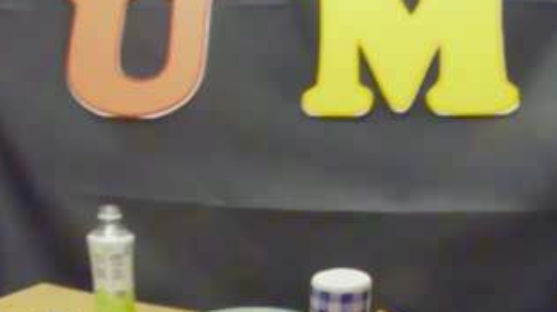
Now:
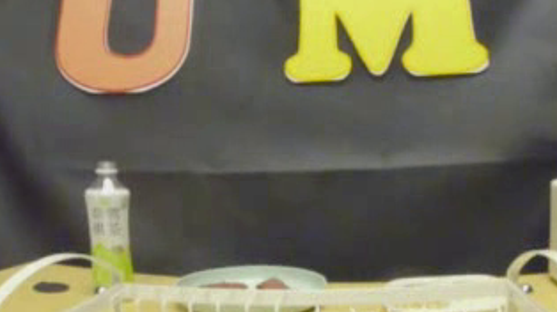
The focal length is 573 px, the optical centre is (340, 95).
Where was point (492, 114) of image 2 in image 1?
[517, 159]
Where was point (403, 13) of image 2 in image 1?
[430, 46]
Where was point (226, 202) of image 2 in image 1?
[236, 237]
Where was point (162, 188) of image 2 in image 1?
[172, 218]
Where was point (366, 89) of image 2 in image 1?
[387, 126]
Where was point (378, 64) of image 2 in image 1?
[401, 101]
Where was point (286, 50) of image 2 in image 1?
[305, 81]
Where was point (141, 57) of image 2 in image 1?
[153, 81]
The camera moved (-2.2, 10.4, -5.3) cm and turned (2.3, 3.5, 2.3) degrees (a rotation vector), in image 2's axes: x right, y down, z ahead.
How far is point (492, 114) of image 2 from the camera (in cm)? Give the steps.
Match in image 1: (517, 159)
Lens distortion: too large to triangulate
Depth ≈ 92.7 cm
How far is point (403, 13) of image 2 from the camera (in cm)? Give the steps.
Match in image 1: (430, 46)
Lens distortion: too large to triangulate
Depth ≈ 97.9 cm
